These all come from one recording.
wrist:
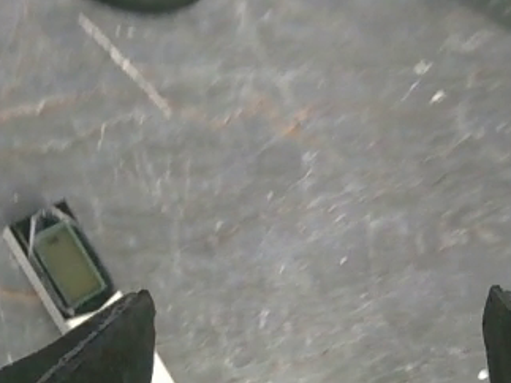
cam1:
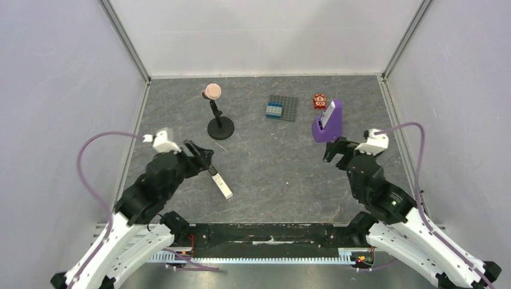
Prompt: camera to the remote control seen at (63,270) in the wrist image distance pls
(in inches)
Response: ~13.1 inches

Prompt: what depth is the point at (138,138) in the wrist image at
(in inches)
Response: ~15.2 inches

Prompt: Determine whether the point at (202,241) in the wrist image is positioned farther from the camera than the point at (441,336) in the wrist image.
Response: no

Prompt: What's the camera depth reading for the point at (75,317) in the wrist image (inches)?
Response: ~13.3 inches

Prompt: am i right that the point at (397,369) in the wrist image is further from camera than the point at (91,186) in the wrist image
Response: yes

